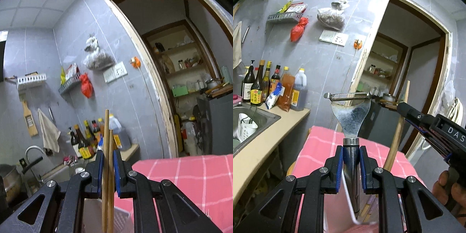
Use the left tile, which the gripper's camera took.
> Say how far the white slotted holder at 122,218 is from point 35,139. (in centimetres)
80.8 cm
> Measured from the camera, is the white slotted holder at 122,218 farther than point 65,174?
no
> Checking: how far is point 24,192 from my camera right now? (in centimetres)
33.8 cm
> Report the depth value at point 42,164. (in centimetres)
64.1 cm
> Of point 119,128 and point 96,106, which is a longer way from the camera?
point 96,106
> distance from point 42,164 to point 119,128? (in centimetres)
64.3 cm
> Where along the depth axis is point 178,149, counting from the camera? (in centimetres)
65.6 cm
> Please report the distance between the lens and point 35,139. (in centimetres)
64.5 cm
